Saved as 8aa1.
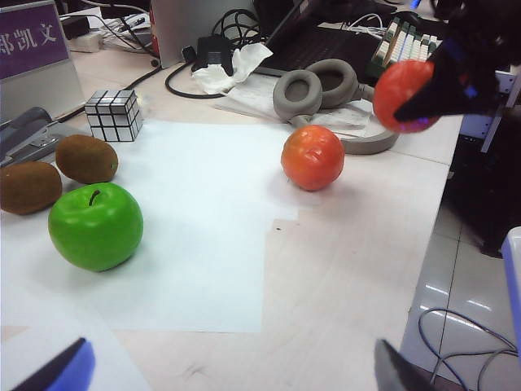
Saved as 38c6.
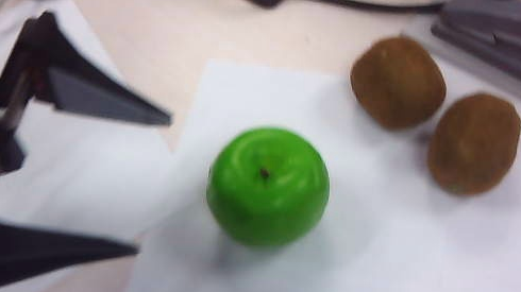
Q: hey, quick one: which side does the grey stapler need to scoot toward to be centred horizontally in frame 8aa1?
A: Right
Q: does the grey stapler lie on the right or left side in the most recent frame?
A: Right
